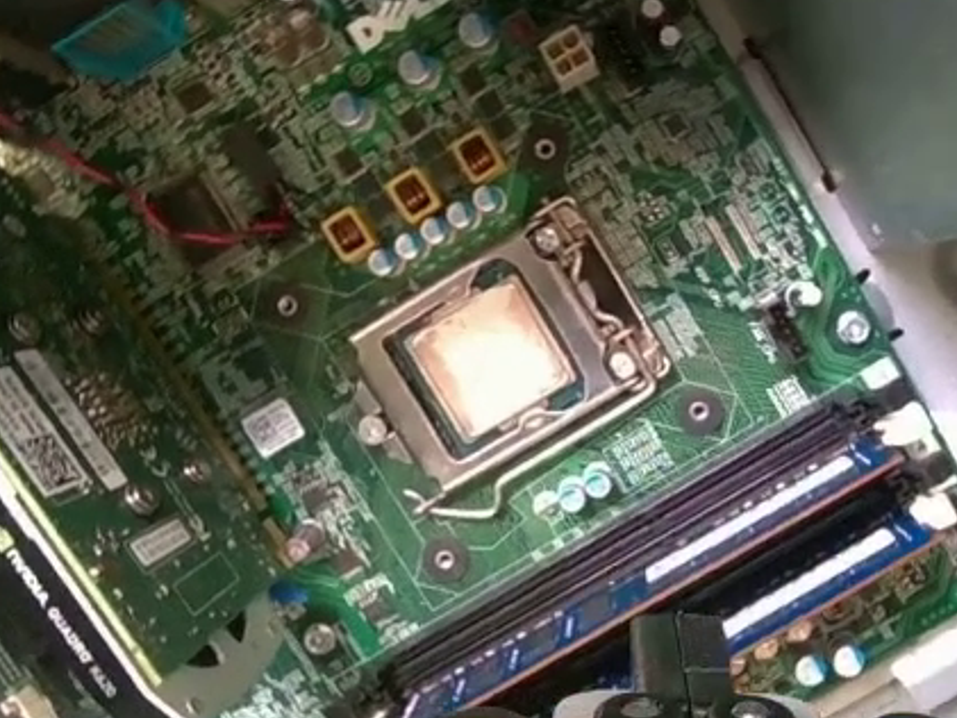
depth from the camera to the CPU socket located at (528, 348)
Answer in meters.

0.219 meters

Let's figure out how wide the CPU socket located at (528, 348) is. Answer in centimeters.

6.9 centimeters

